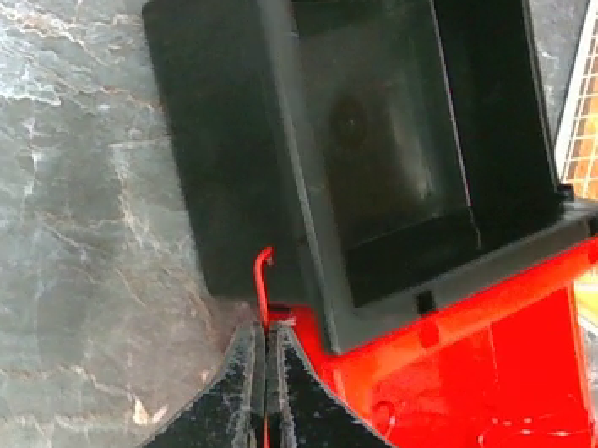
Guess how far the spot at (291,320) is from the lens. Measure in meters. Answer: 0.186 meters
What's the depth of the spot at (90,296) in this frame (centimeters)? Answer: 20.7 centimeters
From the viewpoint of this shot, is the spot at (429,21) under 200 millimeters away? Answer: Nope
